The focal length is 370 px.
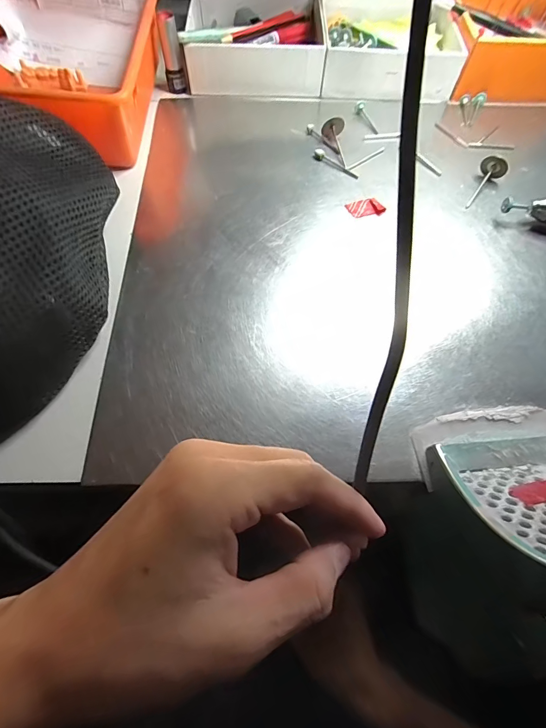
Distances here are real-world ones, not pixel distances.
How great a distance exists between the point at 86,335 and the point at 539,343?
0.296m

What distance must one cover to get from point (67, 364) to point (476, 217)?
0.320m

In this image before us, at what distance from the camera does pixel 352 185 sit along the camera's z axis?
12.20 inches

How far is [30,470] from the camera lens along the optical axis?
0.206 metres

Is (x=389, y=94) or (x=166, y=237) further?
(x=389, y=94)

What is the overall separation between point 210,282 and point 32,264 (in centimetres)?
10.8

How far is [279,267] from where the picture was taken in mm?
270

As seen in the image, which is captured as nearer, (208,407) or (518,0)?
(208,407)

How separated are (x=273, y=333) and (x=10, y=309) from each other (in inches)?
5.79

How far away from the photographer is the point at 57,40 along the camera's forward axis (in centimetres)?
35.3

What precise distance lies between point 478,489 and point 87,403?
226 millimetres

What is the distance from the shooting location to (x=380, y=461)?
0.212 meters

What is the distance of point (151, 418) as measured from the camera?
221mm

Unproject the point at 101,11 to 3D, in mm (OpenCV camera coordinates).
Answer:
(-160, -330, 342)

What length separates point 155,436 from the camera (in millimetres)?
217

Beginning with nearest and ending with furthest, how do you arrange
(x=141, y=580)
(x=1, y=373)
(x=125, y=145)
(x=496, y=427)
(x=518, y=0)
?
(x=141, y=580), (x=1, y=373), (x=496, y=427), (x=125, y=145), (x=518, y=0)

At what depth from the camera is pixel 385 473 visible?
20.9 centimetres

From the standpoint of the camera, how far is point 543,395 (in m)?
0.232

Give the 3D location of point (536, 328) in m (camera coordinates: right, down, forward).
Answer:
(0.180, -0.024, 0.251)

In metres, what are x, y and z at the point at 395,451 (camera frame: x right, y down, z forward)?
(0.072, 0.052, 0.215)

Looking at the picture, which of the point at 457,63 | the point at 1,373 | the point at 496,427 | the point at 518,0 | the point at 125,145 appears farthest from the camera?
the point at 518,0

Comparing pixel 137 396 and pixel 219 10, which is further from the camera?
pixel 219 10

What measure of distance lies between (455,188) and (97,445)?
33.9 cm
